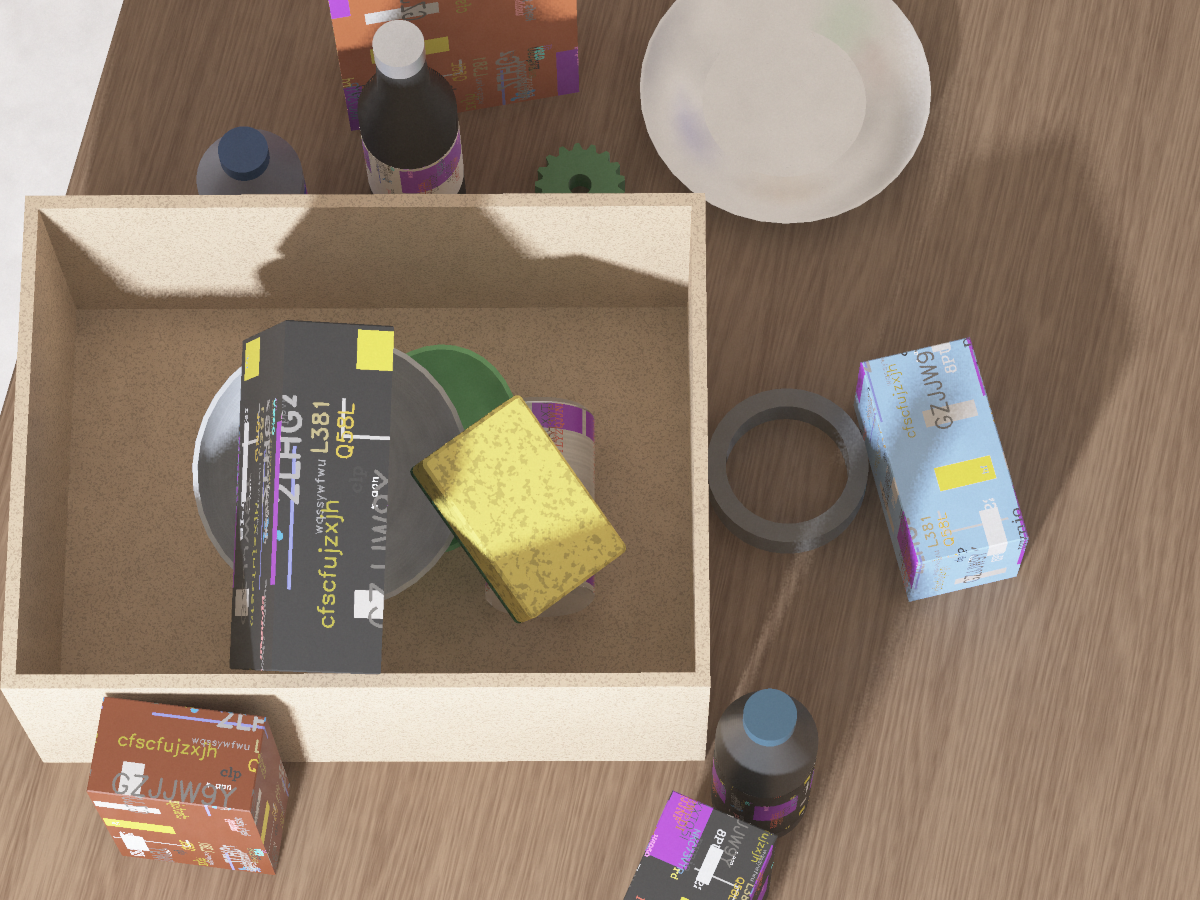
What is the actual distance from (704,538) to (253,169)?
0.359 metres

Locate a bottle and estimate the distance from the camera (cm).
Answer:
[764,760], 219.4 cm

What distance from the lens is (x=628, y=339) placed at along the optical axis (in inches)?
95.93

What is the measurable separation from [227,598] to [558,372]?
0.819 ft

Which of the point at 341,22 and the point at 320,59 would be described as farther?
the point at 320,59

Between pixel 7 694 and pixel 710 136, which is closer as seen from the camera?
pixel 7 694

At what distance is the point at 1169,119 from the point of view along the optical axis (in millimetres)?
2485

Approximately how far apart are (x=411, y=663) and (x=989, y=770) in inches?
14.02

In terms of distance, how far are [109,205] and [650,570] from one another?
39.9 centimetres

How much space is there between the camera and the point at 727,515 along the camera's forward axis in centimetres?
237.7

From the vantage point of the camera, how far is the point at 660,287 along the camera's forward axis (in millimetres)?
2411

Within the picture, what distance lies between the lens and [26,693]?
7.231ft

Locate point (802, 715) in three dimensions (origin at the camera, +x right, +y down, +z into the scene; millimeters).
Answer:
(115, 151, 2211)

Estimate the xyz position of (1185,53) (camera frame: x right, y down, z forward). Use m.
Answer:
(0.376, -0.255, 2.500)

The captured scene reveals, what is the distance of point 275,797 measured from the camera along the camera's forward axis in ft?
7.494

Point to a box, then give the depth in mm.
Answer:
(189, 785), 2182 mm

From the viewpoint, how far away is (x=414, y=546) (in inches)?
92.05

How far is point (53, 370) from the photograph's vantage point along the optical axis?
7.698 feet

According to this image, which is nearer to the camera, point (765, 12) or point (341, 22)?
point (341, 22)
